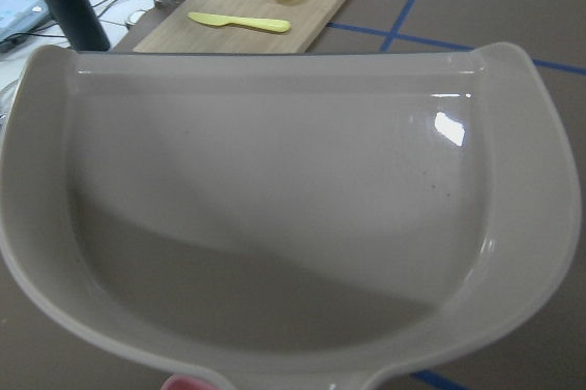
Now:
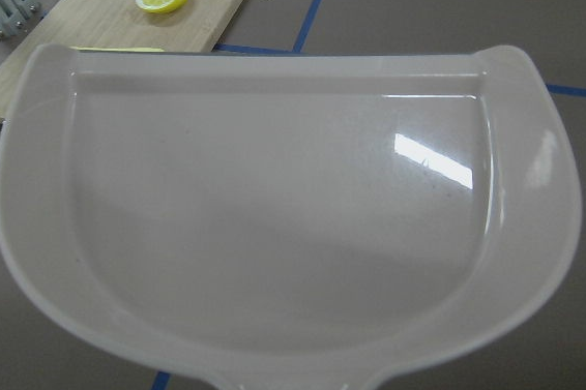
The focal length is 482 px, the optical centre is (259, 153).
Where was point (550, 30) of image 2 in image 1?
out of view
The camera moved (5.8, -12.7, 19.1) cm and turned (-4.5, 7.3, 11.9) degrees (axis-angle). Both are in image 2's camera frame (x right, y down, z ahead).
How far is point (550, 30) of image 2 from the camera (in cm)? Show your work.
Match in image 1: out of view, so can't triangulate
Depth ≈ 41.0 cm
